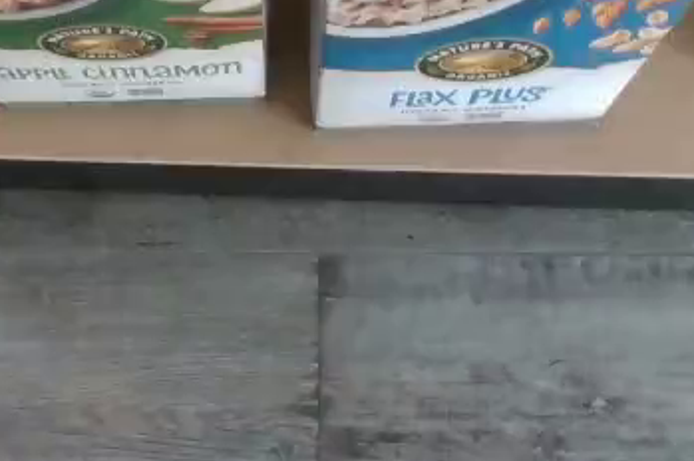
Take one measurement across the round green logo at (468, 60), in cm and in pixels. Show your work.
True size ≈ 5.0 cm
Edge pixels: (418, 60), (551, 60)
Size in pixels = 551 - 418 = 133 px
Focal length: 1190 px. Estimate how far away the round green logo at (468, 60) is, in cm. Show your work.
Depth = focal length · true size / size in pixels = 1190 · 5.0 / 133 = 44.7 cm
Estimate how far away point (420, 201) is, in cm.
61.2
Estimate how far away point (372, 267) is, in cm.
61.1
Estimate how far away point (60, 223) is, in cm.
62.8
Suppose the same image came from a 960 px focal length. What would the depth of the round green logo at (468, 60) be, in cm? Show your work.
Depth = focal length · true size / size in pixels = 960 · 5.0 / 133 = 36.1 cm
